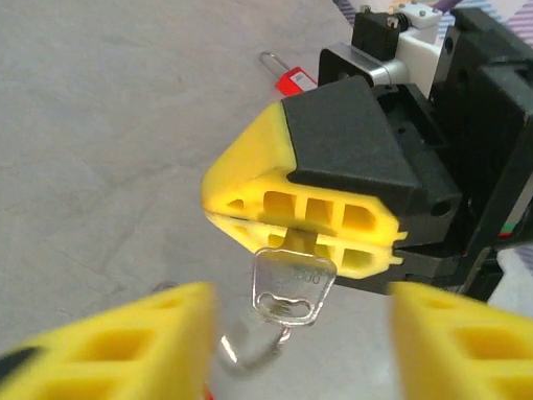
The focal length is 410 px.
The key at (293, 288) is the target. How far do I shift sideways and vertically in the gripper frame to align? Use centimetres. 0.3 cm left, 2.3 cm down
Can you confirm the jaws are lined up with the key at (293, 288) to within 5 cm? Yes
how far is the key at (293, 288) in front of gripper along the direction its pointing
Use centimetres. 2.8 cm
